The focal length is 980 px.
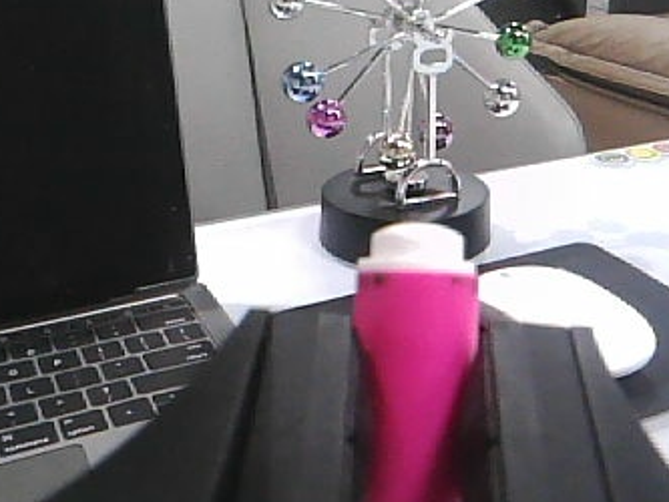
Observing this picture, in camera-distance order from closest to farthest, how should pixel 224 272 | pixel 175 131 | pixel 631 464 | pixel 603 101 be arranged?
pixel 631 464, pixel 175 131, pixel 224 272, pixel 603 101

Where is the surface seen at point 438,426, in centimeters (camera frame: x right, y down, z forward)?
(1.2, 2.0, 11.2)

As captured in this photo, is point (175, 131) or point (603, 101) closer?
point (175, 131)

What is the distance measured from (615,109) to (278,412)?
1439mm

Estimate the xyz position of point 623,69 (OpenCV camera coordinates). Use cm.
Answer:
(43.5, -27.3, 144.0)

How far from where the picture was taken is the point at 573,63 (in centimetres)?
153.3

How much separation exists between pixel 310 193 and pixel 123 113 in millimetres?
352

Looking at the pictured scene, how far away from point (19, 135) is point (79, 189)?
39 mm

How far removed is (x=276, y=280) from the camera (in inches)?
22.13

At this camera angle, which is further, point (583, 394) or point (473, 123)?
point (473, 123)

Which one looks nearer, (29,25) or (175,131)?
(29,25)

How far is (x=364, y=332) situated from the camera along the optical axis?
114 millimetres

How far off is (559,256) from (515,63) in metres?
0.270

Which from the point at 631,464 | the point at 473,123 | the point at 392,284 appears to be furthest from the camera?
the point at 473,123

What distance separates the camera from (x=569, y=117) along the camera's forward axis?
78.1 cm

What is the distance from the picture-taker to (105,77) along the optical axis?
0.495 metres

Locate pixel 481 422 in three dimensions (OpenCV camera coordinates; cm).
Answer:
(1.5, 1.7, 9.9)

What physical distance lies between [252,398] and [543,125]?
2.341ft

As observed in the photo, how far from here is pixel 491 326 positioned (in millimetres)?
113

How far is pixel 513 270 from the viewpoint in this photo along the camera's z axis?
1.672 feet

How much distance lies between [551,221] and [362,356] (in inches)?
21.12

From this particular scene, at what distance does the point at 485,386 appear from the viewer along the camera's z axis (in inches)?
4.03

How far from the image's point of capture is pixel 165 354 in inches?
18.52
